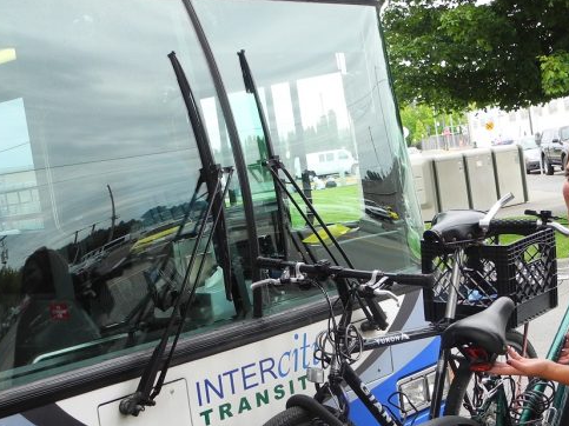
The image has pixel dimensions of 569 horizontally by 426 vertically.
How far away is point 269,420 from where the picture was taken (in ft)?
11.1

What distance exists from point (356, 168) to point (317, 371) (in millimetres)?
1184

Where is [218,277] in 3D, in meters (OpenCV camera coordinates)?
(-0.22, 0.22, 3.62)

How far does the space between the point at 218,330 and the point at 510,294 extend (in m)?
1.03

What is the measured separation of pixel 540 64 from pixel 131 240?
13145mm

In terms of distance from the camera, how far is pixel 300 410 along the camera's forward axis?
3.32m

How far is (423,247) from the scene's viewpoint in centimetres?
384

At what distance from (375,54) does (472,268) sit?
119 centimetres

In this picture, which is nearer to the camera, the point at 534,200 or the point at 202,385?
the point at 202,385

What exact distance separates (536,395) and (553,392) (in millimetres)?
99

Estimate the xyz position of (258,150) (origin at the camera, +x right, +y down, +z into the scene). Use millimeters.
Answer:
(-91, -222, 3862)

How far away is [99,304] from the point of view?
329 cm

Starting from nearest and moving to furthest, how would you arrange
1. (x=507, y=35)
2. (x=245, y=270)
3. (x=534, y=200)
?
(x=245, y=270) → (x=507, y=35) → (x=534, y=200)

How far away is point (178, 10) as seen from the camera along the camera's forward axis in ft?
12.1

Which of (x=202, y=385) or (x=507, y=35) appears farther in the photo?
(x=507, y=35)

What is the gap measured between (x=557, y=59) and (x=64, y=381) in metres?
12.5

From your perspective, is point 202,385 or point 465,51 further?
point 465,51

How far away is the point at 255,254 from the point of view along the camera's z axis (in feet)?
12.3

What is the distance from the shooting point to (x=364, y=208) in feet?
14.5

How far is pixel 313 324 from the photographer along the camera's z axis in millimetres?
3941

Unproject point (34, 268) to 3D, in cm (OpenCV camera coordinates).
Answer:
(-73, 17, 315)

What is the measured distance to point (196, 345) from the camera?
11.4 ft

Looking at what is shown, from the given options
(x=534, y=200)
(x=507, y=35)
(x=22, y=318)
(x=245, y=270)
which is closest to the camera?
(x=22, y=318)
